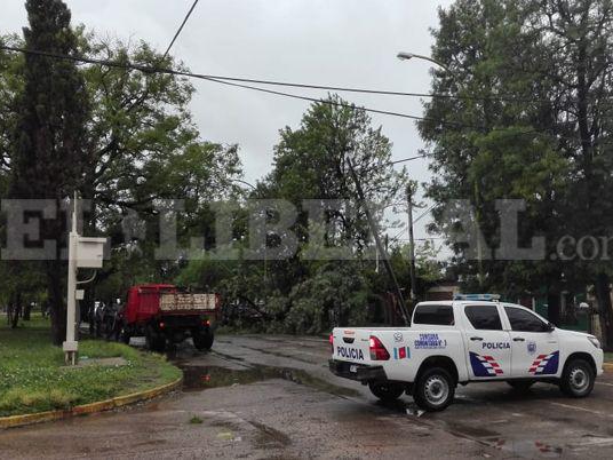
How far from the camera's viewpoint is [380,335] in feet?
33.4

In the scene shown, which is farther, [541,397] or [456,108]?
[456,108]

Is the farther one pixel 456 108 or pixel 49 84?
pixel 456 108

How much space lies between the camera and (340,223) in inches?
1390

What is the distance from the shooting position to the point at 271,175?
131ft

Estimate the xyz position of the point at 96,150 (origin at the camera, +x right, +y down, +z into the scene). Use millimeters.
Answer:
(-7757, -2944, 25621)

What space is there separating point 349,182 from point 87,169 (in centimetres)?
1585

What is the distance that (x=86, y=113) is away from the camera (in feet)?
72.1

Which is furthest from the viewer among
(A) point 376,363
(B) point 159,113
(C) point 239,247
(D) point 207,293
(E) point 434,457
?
(C) point 239,247

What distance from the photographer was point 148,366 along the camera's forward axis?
1607 centimetres

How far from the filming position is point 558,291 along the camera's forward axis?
21.6 m

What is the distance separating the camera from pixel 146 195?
2953 centimetres

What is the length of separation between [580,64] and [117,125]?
18.0 metres

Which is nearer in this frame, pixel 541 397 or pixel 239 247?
pixel 541 397

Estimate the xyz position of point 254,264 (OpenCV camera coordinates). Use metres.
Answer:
(-2.98, 2.01, 39.29)

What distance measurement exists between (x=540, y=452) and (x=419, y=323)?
4.44 metres

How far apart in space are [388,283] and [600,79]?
1658cm

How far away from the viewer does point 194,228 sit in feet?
102

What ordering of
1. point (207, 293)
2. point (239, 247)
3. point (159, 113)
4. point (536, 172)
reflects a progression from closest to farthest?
point (536, 172) → point (207, 293) → point (159, 113) → point (239, 247)

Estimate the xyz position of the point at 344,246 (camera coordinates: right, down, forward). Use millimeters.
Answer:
(1929, 834, 34008)

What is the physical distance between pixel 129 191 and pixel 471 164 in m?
15.1

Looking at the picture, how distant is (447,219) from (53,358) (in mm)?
15483

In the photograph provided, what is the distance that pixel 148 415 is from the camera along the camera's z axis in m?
10.6
